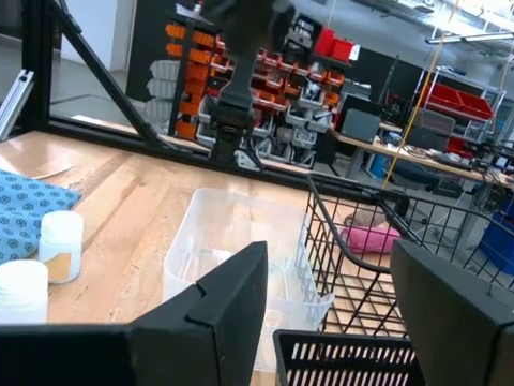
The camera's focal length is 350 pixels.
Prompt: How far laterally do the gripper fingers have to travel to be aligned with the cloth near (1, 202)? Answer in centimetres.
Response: 32.5 left

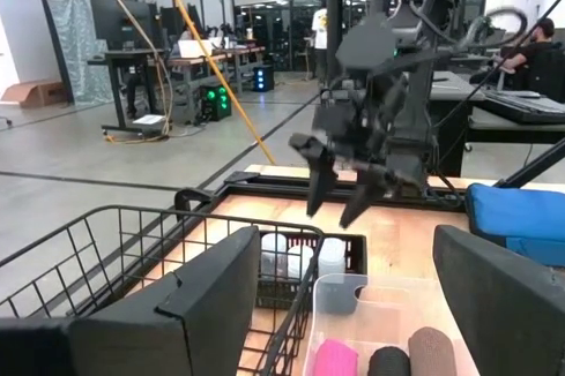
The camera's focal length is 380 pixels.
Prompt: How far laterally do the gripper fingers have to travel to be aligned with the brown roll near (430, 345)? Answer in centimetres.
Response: 9.3 right

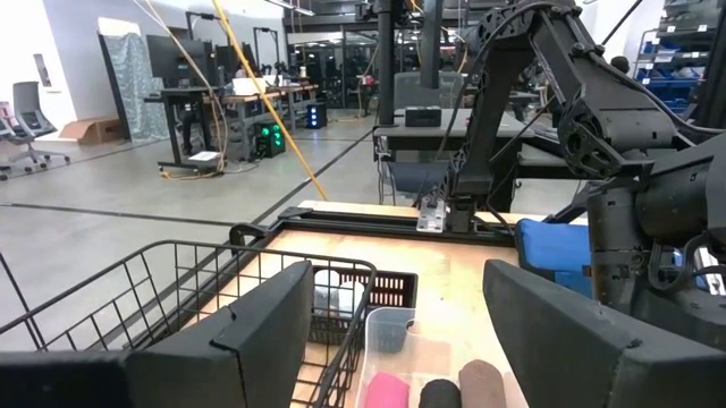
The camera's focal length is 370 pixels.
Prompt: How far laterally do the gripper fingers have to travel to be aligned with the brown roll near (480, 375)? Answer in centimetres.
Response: 9.3 right

